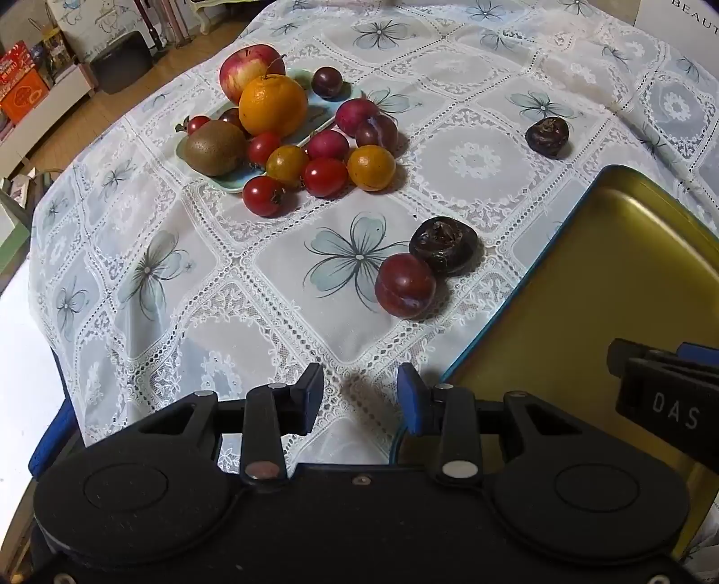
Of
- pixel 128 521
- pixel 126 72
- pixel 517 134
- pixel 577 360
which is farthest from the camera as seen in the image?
pixel 126 72

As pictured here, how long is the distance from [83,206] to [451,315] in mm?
489

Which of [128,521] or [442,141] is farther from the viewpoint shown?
[442,141]

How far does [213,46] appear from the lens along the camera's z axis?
1.414 meters

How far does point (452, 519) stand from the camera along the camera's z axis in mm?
47

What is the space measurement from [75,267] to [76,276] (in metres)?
0.014

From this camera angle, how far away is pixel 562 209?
8.67 inches

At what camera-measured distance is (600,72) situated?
25.7 centimetres

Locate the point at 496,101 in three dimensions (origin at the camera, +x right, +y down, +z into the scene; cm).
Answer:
(13.6, -19.5, 28.2)

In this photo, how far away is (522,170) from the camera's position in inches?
9.38

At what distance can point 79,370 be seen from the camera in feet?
0.774

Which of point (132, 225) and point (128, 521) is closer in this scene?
point (128, 521)

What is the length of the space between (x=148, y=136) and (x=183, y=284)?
29.7 centimetres

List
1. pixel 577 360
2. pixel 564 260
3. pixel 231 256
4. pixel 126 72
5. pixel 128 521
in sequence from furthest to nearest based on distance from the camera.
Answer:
pixel 126 72 > pixel 231 256 > pixel 564 260 > pixel 577 360 > pixel 128 521

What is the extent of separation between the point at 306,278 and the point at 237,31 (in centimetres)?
213.3

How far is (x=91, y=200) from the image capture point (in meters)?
0.336

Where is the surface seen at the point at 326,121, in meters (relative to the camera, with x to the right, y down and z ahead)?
(-0.036, -0.169, 0.299)

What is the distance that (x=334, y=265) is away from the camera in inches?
8.51

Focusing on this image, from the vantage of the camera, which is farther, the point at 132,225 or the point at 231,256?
the point at 132,225

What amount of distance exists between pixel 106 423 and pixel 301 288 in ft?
0.736

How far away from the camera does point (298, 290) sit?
0.209 meters

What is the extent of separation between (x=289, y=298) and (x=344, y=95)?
0.244 metres

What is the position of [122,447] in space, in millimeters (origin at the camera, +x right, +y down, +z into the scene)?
(-55, 35, 55)
